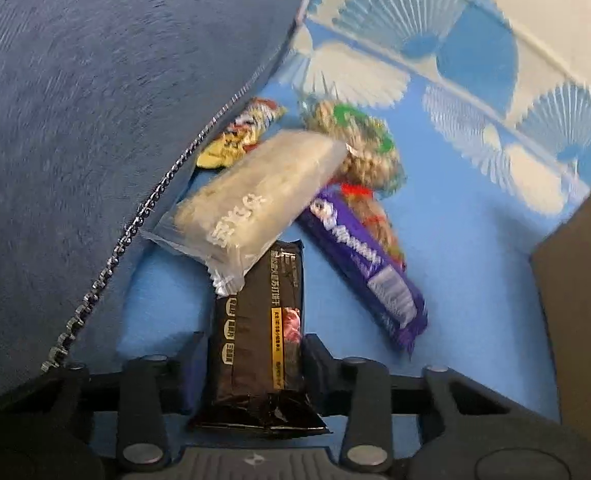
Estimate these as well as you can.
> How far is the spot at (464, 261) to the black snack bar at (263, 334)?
about 20.6 cm
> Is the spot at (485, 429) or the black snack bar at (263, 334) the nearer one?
the spot at (485, 429)
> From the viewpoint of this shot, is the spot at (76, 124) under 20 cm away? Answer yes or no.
yes
